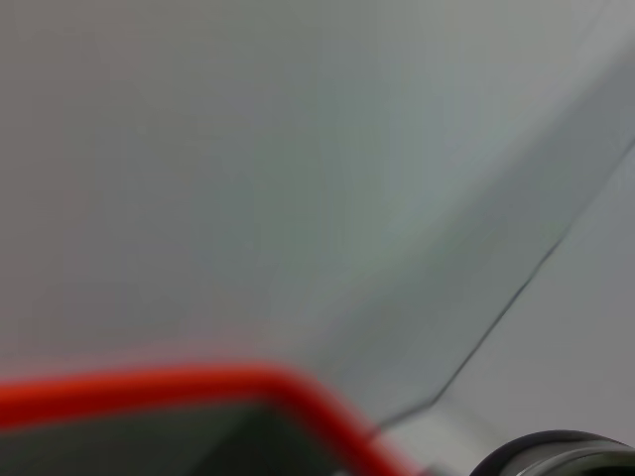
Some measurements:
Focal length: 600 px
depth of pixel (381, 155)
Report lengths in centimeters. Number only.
37.5
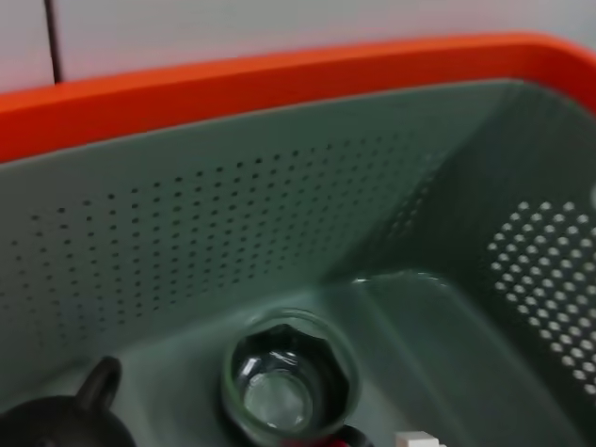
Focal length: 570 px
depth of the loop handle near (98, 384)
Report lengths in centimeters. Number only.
29.1
